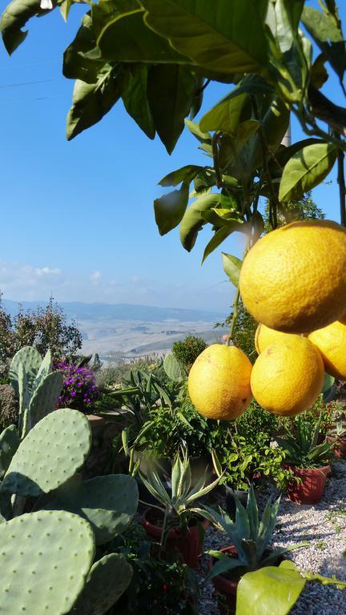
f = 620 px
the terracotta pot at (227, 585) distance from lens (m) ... 1.76
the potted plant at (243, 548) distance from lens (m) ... 1.85
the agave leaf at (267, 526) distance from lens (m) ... 1.94
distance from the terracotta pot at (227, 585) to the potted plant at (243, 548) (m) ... 0.12
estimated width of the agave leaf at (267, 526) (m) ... 0.04
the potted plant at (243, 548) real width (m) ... 0.37
